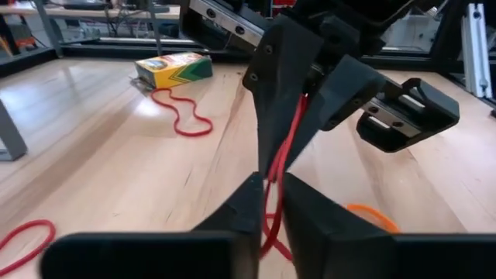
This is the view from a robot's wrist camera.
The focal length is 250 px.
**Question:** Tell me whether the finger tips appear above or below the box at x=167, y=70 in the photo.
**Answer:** Below.

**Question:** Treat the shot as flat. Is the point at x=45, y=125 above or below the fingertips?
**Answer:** Above.

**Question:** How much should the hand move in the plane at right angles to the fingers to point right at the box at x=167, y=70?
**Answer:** Left: 12.9 cm / up: 2.8 cm.

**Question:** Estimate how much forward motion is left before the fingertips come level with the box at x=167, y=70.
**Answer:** 27.6 cm.

